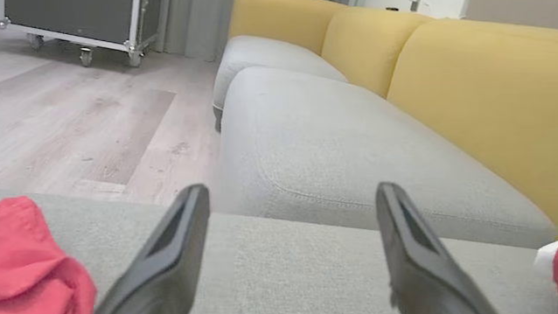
nearer the camera, pixel (70, 83) or pixel (201, 3) - Pixel (70, 83)
d(pixel (510, 295), pixel (272, 126)) - 0.56 metres
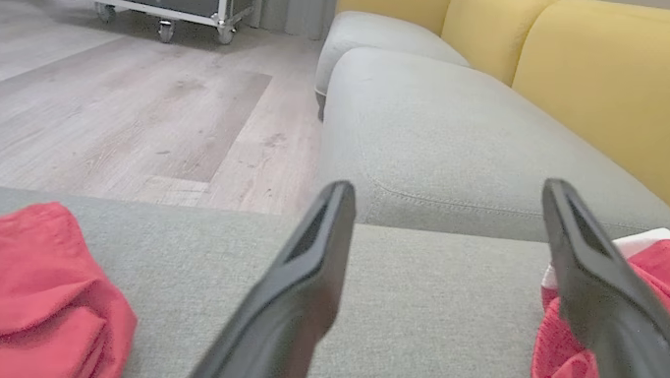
nearer the camera, pixel (134, 140) or pixel (74, 69) - Pixel (134, 140)
d(pixel (4, 117), pixel (443, 269)) - 1.42 metres
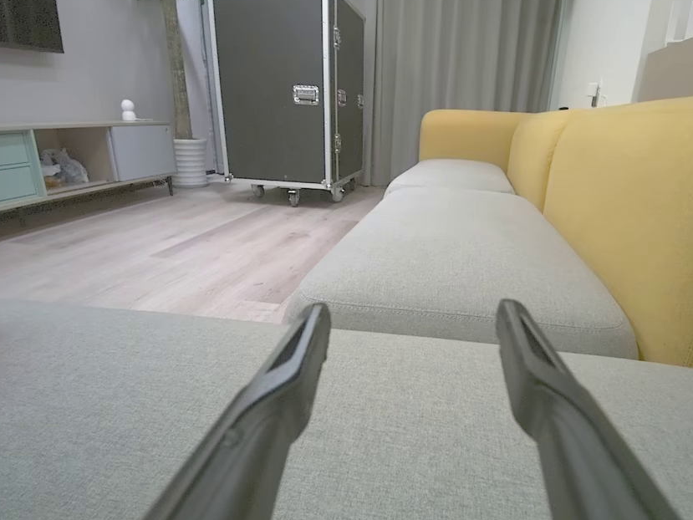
nearer the camera, pixel (691, 456) or pixel (374, 255) - Pixel (691, 456)
d(pixel (99, 289), pixel (691, 456)) - 1.68 metres
